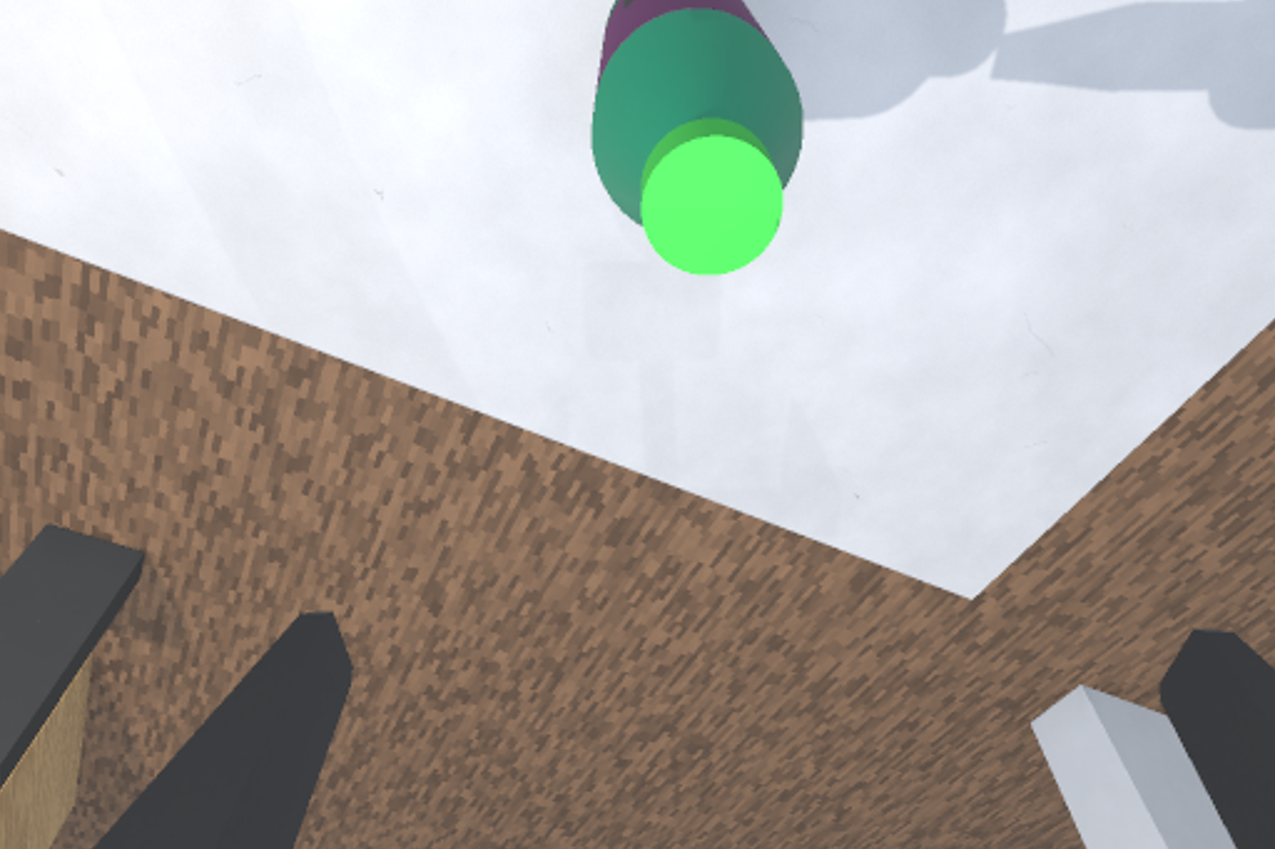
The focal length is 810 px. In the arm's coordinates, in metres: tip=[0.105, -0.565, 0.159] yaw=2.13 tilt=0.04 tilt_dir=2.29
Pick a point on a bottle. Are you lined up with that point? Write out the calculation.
Bottle: at (683, 83)
Going straight down, the gripper lands at: (695, 262)
Gap right in the picture: about -0.002 m
Gap up in the picture: about 0.029 m
Picture right, in the arm's axes = (cos(yaw), sin(yaw)) = (cos(2.13), sin(2.13)) = (-0.531, 0.848)
Picture up, in the arm's axes = (-sin(yaw), cos(yaw)) = (-0.848, -0.531)
Move = gap right * picture right + gap up * picture up = -0.002 * (-0.531, 0.848) + 0.029 * (-0.848, -0.531) = (-0.024, -0.017) m
New position = tip + move = (0.105, -0.565) + (-0.024, -0.017) = (0.081, -0.582) m
Length of the move = sqrt((-0.024)^2 + (-0.017)^2) = 0.029 m
Lined up (within 0.02 m)? 0.029 >= 0.02, so no
